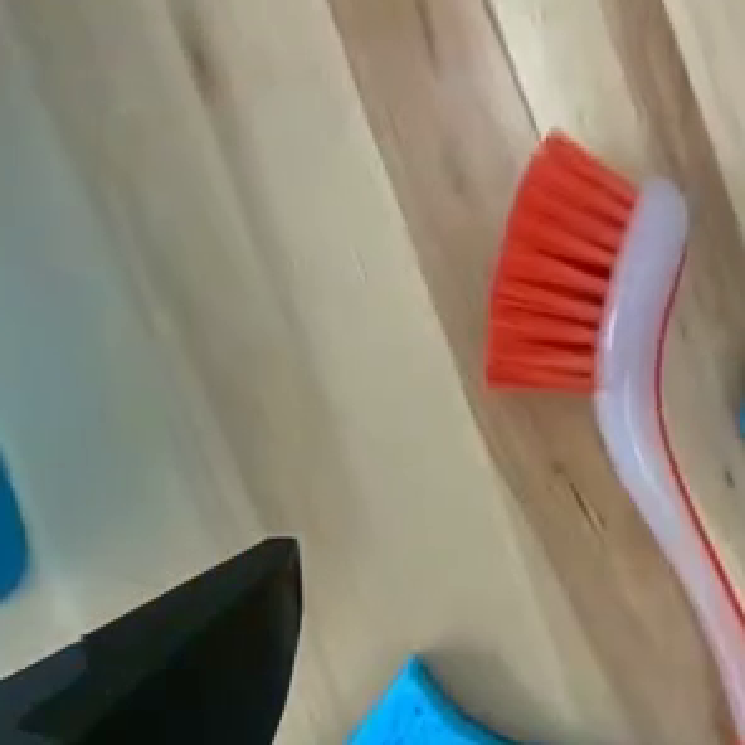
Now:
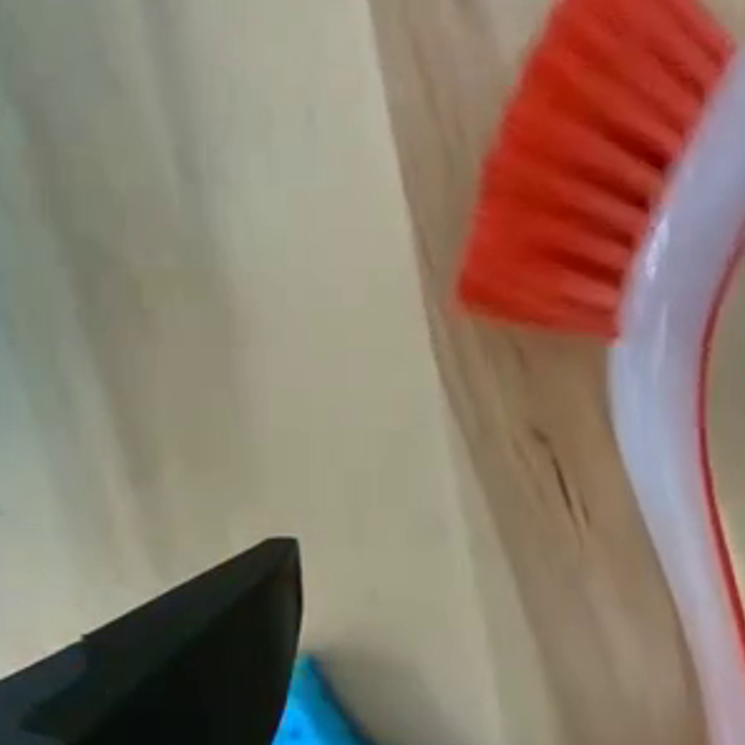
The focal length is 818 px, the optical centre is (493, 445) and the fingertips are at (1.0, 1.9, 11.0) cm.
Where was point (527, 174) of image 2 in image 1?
[518, 294]
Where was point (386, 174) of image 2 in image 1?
[424, 308]
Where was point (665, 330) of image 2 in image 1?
[628, 379]
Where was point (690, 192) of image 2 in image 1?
[626, 288]
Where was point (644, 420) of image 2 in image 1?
[626, 442]
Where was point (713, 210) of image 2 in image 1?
[643, 297]
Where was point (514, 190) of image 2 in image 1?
[512, 305]
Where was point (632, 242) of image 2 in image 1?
[596, 326]
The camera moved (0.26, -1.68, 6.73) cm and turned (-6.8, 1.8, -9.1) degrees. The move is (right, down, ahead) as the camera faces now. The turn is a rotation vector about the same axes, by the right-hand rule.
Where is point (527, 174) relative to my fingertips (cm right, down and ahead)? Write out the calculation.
In image 1: (518, 294)
Lens distortion: small
With the camera's turn undone = (518, 294) rotated by (6.8, -1.8, 9.1) degrees = (525, 196)
Disparity in y = 196 − 174 = 22 px
Pixels from centre = 196 − 445 = -249 px
Depth = (focal length × move down − pixels from centre × move ahead) ÷ disparity = (818 × (-1.68) − (-249) × 6.73) ÷ 22 = (-1374.24 − (-1675.77)) ÷ 22 = 301.53 ÷ 22 = 13.7 cm
Right of the camera = (x − centre x) × depth ÷ focal length = (527 − 493) × 13.7 ÷ 818 = 0.6 cm
Down from the camera = (y − centre y) × depth ÷ focal length = (174 − 445) × 13.7 ÷ 818 = -4.5 cm
Offset = (right, down, depth) − fingertips = (0.6, -4.5, 13.7) − (1.0, 1.9, 11.0) = (-0.4, -6.4, 2.7) cm
Between the fingers? no
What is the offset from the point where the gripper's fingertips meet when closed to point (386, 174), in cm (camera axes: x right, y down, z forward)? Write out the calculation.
In image 1: (424, 308)
Lens distortion: small
With the camera's turn undone = (424, 308) rotated by (6.8, -1.8, 9.1) degrees = (427, 194)
Disparity in x = 427 − 386 = 41 px
Pixels from centre = 427 − 493 = -66 px
Depth = (focal length × move right − pixels from centre × move ahead) ÷ disparity = (818 × 0.26 − (-66) × 6.73) ÷ 41 = (212.68 − (-444.18)) ÷ 41 = 656.86 ÷ 41 = 16.0 cm
Right of the camera = (x − centre x) × depth ÷ focal length = (386 − 493) × 16.0 ÷ 818 = -2.1 cm
Down from the camera = (y − centre y) × depth ÷ focal length = (174 − 445) × 16.0 ÷ 818 = -5.3 cm
Offset = (right, down, depth) − fingertips = (-2.1, -5.3, 16.0) − (1.0, 1.9, 11.0) = (-3.1, -7.2, 5.0) cm
Between the fingers? no
